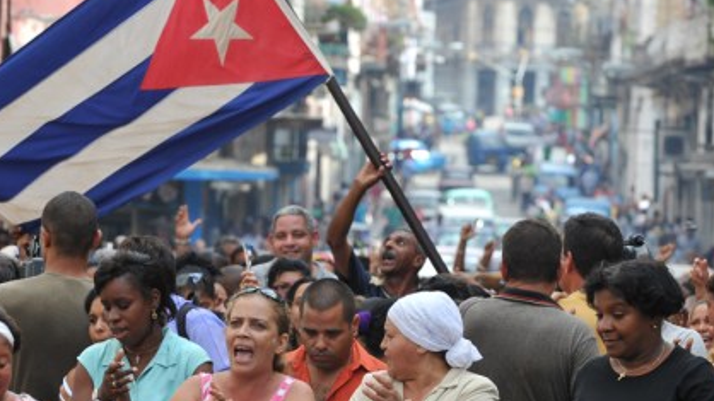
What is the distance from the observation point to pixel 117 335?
8.02 meters

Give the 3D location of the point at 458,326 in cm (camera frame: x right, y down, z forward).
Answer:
(34, 42, 741)

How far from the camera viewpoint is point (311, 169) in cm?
7125

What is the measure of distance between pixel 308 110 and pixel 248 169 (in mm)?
8218

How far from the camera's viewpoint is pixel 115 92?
11006 millimetres

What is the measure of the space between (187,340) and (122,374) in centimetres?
60

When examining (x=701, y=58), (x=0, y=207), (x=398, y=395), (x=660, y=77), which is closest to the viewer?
(x=398, y=395)

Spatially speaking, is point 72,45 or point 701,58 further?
point 701,58

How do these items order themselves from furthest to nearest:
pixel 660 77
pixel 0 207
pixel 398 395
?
1. pixel 660 77
2. pixel 0 207
3. pixel 398 395

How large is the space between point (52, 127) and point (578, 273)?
303cm

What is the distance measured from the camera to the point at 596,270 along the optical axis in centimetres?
741

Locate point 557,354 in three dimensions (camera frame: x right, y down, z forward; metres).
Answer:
(0.73, 0.56, 8.07)

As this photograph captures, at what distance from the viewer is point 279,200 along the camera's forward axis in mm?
59323

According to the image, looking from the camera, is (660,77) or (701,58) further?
(660,77)

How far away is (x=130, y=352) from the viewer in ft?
26.4

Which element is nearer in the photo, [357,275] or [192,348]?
[192,348]

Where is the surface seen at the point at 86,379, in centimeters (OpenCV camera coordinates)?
(-98, 65, 806)

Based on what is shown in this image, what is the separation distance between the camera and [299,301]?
8.76m

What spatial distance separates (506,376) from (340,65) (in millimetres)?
56477

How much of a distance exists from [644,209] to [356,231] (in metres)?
16.7

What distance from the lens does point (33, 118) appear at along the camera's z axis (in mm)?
10929

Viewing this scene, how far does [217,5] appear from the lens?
11168mm

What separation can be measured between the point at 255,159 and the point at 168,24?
40614 mm
